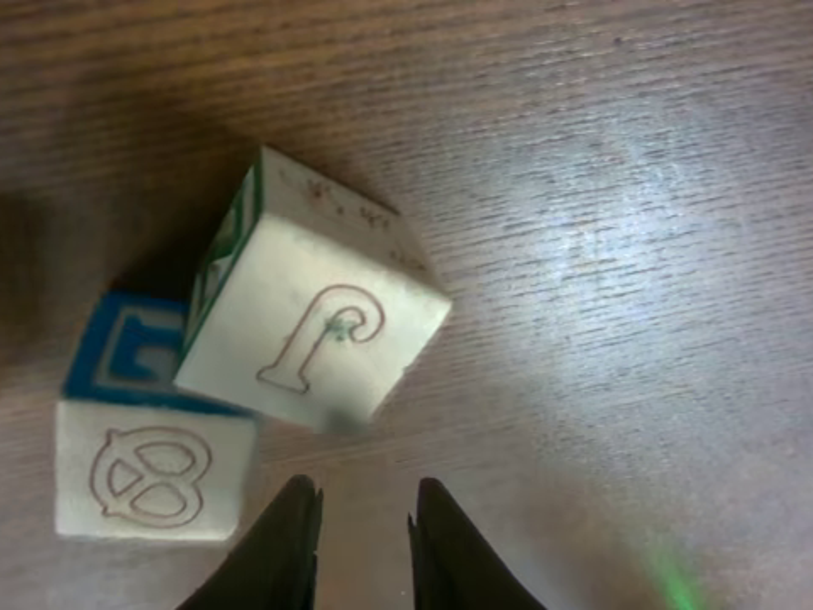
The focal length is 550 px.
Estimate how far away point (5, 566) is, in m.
0.134
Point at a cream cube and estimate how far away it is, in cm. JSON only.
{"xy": [320, 304], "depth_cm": 7.6}
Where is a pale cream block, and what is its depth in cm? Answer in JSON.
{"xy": [151, 463], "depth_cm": 8.5}
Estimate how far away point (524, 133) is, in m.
0.099
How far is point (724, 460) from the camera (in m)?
0.161
